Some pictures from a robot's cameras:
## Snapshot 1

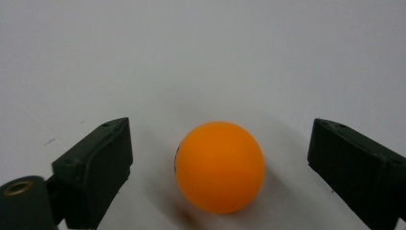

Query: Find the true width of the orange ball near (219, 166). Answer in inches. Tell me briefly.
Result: Looks like 1.5 inches.
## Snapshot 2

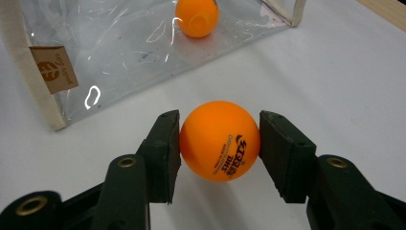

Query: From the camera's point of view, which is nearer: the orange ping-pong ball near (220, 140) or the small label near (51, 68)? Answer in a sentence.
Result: It looks like the orange ping-pong ball is nearer.
